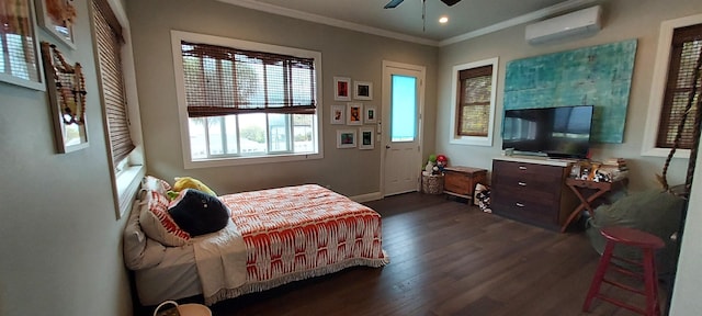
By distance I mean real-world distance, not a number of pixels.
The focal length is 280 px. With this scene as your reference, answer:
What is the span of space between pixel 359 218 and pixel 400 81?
2982 millimetres

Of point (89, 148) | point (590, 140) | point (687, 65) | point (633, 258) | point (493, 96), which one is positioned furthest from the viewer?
point (493, 96)

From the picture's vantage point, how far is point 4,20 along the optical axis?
0.62 metres

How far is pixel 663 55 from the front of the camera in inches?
110

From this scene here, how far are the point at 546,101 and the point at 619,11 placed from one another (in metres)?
1.10

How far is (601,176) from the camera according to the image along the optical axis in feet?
9.83

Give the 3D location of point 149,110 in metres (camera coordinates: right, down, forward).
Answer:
(-2.08, -0.49, 2.90)

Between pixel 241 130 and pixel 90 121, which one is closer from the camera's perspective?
pixel 90 121

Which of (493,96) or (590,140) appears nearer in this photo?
(590,140)

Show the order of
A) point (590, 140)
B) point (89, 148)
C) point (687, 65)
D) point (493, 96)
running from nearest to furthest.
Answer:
point (89, 148) < point (687, 65) < point (590, 140) < point (493, 96)

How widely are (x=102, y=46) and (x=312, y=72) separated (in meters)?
2.24

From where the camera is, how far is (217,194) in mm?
3336

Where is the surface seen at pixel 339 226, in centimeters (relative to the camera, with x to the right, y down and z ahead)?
(-9, 56, 229)

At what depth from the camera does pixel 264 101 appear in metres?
3.48

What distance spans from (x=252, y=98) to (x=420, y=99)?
2.83 m

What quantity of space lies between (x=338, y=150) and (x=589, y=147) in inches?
123

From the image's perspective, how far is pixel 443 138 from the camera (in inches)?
198

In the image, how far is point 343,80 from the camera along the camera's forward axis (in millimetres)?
4035

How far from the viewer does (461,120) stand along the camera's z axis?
4.80 m

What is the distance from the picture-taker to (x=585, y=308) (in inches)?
74.6

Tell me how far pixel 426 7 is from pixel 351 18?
3.24 ft

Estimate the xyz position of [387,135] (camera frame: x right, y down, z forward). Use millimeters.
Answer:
(605, -370, 4609)

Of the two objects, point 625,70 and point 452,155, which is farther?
point 452,155
